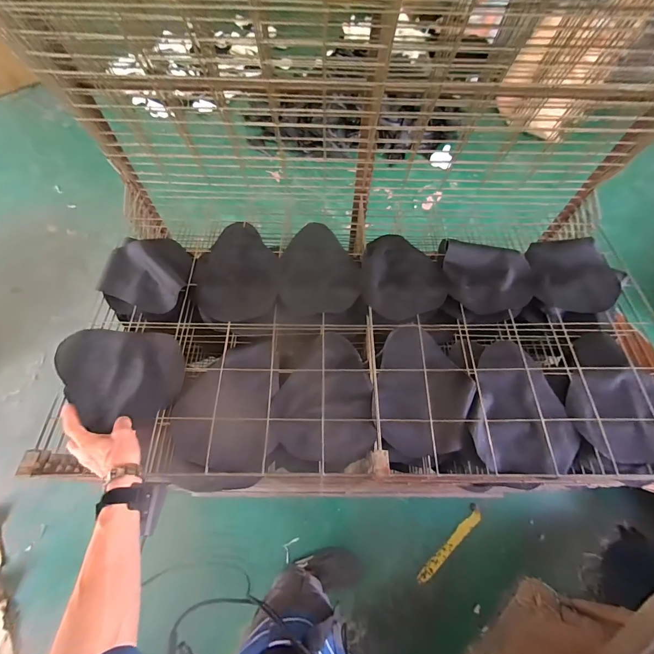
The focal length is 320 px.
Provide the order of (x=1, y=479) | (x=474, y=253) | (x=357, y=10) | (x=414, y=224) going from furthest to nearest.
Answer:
(x=1, y=479)
(x=414, y=224)
(x=474, y=253)
(x=357, y=10)

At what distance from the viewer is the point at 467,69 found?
60.4cm

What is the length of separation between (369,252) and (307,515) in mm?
1128

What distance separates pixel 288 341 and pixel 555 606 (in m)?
1.457

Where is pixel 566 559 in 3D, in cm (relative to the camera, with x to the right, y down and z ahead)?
(96.9, 94.1, 129.6)

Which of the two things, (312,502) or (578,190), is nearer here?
(578,190)

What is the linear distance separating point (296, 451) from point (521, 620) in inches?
50.74

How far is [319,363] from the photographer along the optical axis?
642 mm

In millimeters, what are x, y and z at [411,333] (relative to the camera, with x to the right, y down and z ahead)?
(177, 14, 671)

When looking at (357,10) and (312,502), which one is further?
(312,502)

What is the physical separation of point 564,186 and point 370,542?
141.6cm

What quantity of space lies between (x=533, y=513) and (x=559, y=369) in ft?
3.613

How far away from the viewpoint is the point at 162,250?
0.761 m

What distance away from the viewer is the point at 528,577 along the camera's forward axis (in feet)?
4.201

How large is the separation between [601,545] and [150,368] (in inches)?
71.26

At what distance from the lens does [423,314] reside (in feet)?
2.285

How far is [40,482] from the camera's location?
1.420m

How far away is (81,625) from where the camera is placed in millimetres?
335

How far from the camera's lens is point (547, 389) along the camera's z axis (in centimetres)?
62.9

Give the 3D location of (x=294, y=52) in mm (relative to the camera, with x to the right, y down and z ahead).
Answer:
(-63, -533, 616)

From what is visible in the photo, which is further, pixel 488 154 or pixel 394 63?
pixel 488 154

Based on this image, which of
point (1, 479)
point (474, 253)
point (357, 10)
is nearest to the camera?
point (357, 10)

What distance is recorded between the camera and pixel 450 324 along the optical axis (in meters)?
0.701
